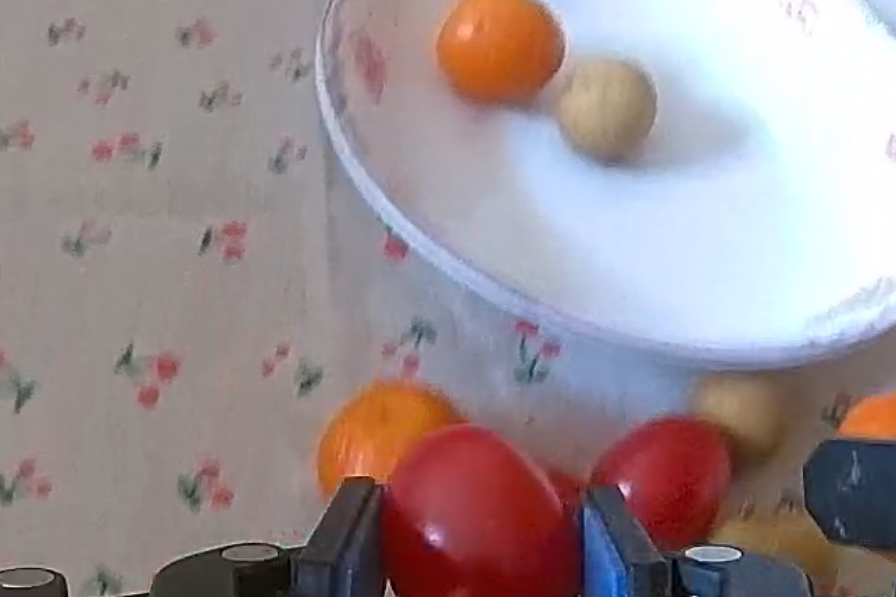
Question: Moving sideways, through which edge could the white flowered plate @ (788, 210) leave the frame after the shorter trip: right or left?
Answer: right

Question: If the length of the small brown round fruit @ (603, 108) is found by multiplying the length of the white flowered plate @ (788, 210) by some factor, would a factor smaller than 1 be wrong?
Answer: no

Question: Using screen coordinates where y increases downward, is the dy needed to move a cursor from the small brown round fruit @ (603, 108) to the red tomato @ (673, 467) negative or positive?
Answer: positive

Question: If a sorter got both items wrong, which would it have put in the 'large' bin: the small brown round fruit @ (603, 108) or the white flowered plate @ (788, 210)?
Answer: the small brown round fruit

